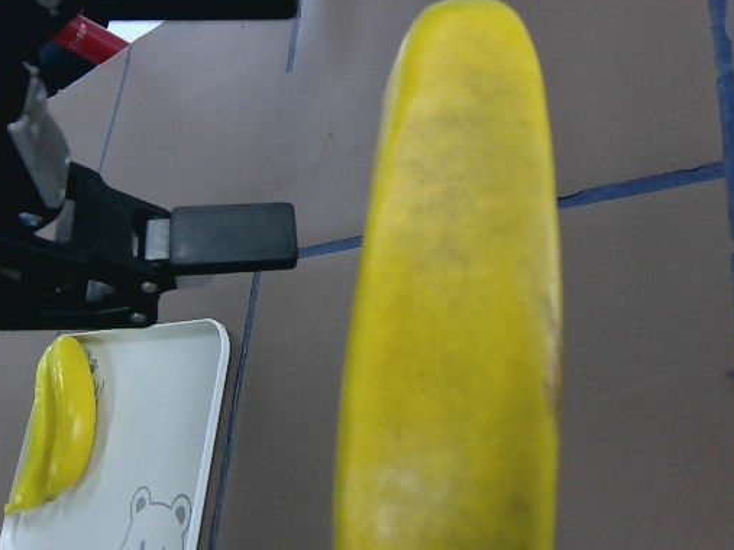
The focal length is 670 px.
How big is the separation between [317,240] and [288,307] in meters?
0.062

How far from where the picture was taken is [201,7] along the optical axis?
0.160 metres

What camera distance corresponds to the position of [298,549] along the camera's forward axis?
1.606ft

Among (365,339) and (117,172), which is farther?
(117,172)

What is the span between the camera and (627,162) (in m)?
0.397

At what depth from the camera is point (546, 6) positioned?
46.8cm

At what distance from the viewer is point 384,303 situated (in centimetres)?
12.3

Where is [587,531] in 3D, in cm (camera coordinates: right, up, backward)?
(11.6, -13.5, -35.9)

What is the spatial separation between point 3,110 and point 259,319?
0.432 metres

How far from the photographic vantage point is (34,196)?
0.194 m

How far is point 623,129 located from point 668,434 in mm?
180

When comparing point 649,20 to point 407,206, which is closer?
point 407,206

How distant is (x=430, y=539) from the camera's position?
106 mm

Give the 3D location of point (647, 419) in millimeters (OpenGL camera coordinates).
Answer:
(146, -75, -353)

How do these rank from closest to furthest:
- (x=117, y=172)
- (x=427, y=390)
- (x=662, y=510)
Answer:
(x=427, y=390), (x=662, y=510), (x=117, y=172)

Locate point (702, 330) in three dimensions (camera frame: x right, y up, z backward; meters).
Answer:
(0.172, -0.028, -0.346)

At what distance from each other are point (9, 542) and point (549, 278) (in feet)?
2.821

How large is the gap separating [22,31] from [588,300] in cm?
32.5

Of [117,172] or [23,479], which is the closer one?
[23,479]

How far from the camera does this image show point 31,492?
0.730m

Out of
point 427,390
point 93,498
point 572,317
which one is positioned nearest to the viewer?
point 427,390

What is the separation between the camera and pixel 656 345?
1.180 feet

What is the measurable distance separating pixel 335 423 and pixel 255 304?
155 mm
